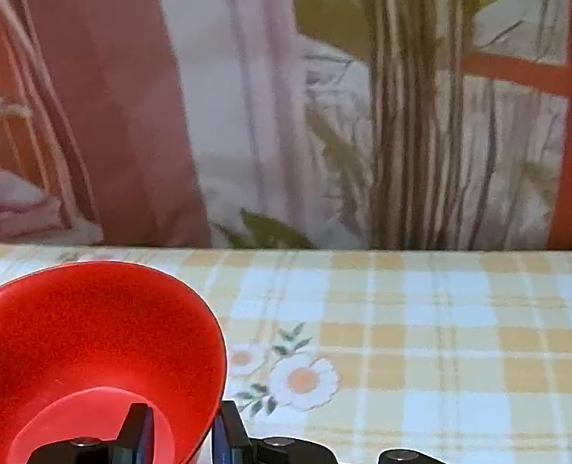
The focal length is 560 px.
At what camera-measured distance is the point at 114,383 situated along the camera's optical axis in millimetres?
194

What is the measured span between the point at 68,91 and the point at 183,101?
102 millimetres

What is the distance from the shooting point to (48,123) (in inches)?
18.36

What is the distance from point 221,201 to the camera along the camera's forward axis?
0.486m

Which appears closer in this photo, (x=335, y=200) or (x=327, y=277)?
(x=327, y=277)

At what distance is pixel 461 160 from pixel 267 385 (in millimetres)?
227

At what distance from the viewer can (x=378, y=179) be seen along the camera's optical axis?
1.454ft

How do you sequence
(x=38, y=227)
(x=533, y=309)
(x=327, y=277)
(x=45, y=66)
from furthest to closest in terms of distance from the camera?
(x=38, y=227) → (x=45, y=66) → (x=327, y=277) → (x=533, y=309)

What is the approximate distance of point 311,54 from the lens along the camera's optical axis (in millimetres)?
394

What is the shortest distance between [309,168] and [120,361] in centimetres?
28.6

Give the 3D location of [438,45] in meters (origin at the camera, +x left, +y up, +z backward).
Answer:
(-0.108, 0.128, -0.368)

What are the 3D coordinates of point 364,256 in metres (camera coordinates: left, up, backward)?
(-0.056, -0.017, -0.405)

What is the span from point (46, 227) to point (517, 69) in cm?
45.7

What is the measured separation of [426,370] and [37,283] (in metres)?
0.213

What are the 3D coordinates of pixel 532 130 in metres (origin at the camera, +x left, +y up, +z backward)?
(-0.182, 0.075, -0.381)

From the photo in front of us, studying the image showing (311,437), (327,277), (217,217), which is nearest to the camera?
(311,437)

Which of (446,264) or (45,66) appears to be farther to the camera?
(45,66)

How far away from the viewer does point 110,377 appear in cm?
19.5

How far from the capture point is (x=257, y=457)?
3.96 inches

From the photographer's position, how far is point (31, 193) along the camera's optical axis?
52.1 cm

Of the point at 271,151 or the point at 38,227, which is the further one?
the point at 38,227

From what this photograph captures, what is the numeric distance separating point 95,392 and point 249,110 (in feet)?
0.936

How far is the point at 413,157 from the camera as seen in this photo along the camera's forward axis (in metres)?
0.426
